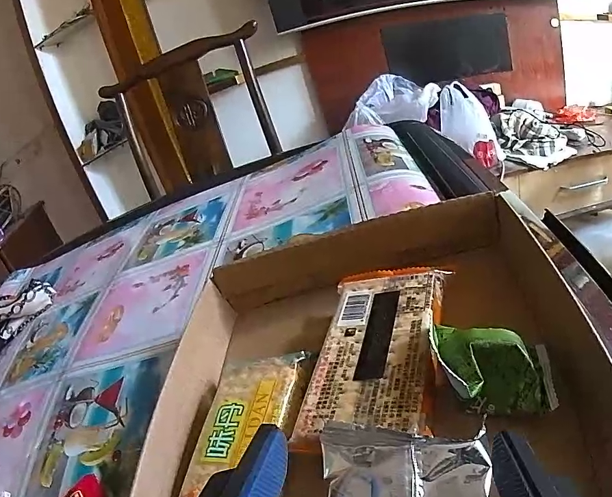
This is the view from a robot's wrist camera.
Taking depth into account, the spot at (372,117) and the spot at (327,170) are three feet apart.
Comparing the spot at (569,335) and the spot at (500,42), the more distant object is the spot at (500,42).
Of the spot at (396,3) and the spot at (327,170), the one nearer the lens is the spot at (327,170).
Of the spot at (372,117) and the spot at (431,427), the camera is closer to the spot at (431,427).
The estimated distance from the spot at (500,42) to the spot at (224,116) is four feet.
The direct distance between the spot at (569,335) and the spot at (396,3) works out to five feet.
